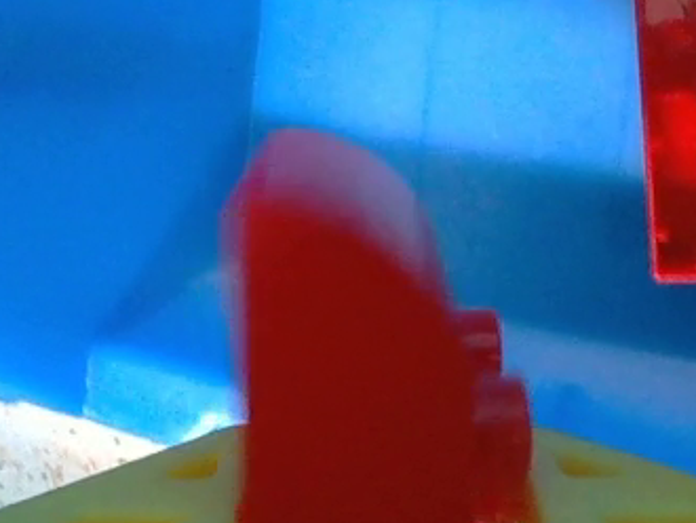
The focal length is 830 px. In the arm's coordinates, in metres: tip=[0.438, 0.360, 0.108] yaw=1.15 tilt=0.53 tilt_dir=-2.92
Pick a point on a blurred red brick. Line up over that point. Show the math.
Blurred red brick: pixel (359, 405)
Where the gripper would land: (384, 464)
Offset right in the picture ≈ 0.007 m (measured in the arm's xy plane; from this camera angle, the point appears left of the landing spot)
Offset up in the picture ≈ 0.016 m
Picture right, in the arm's axes = (cos(yaw), sin(yaw)) = (cos(1.15), sin(1.15)) = (0.408, 0.913)
Picture up, in the arm's axes = (-sin(yaw), cos(yaw)) = (-0.913, 0.408)
Move = offset right × picture right + offset up × picture up = 0.007 × (0.408, 0.913) + 0.016 × (-0.913, 0.408) = (-0.012, 0.013) m
New position = tip + move = (0.438, 0.360) + (-0.012, 0.013) = (0.426, 0.373) m
Length of the move = √((-0.012)² + 0.013²) = 0.018 m
Lined up before the move (within 0.02 m)? 0.018 < 0.02, so yes
